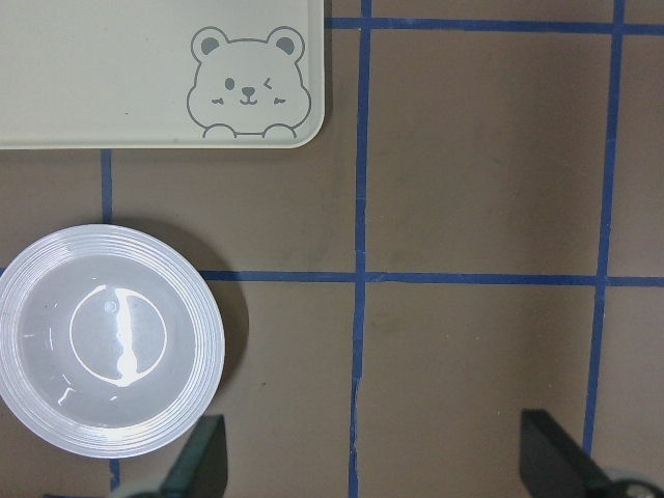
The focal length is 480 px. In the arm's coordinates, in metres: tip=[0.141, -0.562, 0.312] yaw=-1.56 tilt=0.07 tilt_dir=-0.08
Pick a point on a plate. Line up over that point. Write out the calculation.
Plate: pixel (21, 354)
Going straight down, the gripper lands at: (345, 294)
Error right in the picture ≈ -0.310 m
Error up in the picture ≈ -0.047 m
Picture right, in the arm's axes = (cos(yaw), sin(yaw)) = (cos(-1.56), sin(-1.56)) = (0.011, -1.000)
Picture up, in the arm's axes = (-sin(yaw), cos(yaw)) = (1.000, 0.011)
Move = error right * picture right + error up * picture up = -0.310 * (0.011, -1.000) + (-0.047) * (1.000, 0.011) = (-0.050, 0.309) m
Goal = tip + move = (0.141, -0.562) + (-0.050, 0.309) = (0.091, -0.253) m
Length of the move = sqrt((-0.050)^2 + 0.309^2) = 0.313 m
Lined up already (within 0.02 m)? 0.313 >= 0.02, so no
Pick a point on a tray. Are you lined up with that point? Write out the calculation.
Tray: pixel (105, 72)
Going straight down, the gripper lands at: (345, 294)
Error right in the picture ≈ -0.220 m
Error up in the picture ≈ 0.216 m
Picture right, in the arm's axes = (cos(yaw), sin(yaw)) = (cos(-1.56), sin(-1.56)) = (0.011, -1.000)
Picture up, in the arm's axes = (-sin(yaw), cos(yaw)) = (1.000, 0.011)
Move = error right * picture right + error up * picture up = -0.220 * (0.011, -1.000) + 0.216 * (1.000, 0.011) = (0.214, 0.222) m
Goal = tip + move = (0.141, -0.562) + (0.214, 0.222) = (0.355, -0.340) m
Length of the move = sqrt(0.214^2 + 0.222^2) = 0.308 m
Lined up (within 0.02 m)? 0.308 >= 0.02, so no
